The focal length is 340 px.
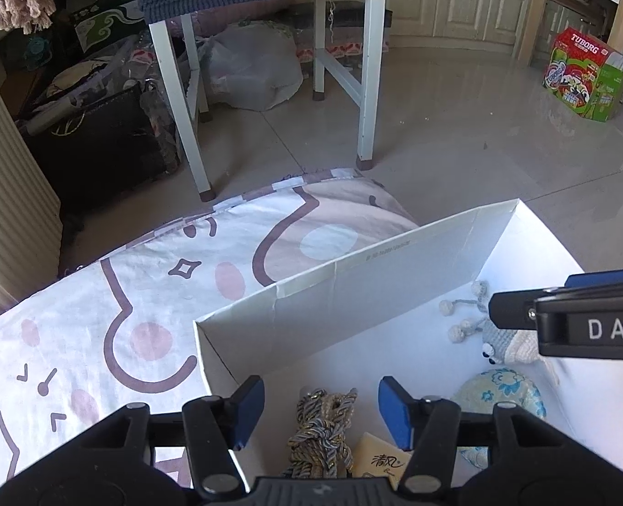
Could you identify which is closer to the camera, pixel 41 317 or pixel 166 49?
pixel 41 317

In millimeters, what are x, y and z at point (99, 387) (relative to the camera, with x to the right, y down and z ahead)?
(-204, 120, 264)

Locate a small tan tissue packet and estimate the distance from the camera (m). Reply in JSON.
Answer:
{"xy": [380, 459], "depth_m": 0.201}

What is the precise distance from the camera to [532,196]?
69.1 centimetres

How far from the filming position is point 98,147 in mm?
591

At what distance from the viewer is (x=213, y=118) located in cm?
89.1

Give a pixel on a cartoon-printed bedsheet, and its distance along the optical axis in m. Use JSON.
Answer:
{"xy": [138, 299], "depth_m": 0.325}

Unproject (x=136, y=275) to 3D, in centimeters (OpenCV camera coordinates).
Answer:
(-19.1, 1.9, 34.1)

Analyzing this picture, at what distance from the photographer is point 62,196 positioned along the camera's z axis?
60.9cm

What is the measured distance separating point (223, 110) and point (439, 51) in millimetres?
1064

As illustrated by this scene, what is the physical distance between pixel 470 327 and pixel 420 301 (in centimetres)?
5.3

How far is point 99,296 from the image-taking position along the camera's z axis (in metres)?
0.326

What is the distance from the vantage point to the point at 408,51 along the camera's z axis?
4.149ft

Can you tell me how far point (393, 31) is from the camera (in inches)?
48.29

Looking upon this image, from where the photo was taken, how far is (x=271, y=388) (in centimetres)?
25.8

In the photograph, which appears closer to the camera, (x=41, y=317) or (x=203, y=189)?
(x=41, y=317)

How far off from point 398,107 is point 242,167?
494mm

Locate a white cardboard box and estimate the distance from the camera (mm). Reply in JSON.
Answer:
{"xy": [368, 271], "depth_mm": 226}

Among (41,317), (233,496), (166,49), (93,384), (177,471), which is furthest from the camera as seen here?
(166,49)

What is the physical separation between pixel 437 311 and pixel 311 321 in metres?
0.135

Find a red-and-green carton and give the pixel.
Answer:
(587, 75)
